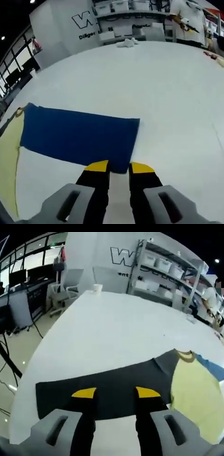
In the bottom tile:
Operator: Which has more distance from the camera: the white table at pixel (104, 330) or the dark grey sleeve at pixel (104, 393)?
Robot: white table
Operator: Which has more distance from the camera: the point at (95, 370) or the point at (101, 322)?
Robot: point at (101, 322)
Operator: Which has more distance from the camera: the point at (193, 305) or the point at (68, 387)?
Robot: point at (193, 305)
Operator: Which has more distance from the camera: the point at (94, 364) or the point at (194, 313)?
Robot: point at (194, 313)
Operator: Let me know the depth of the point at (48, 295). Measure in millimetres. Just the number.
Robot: 1542
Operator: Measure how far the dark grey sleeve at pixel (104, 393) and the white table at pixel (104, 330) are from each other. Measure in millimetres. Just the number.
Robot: 230
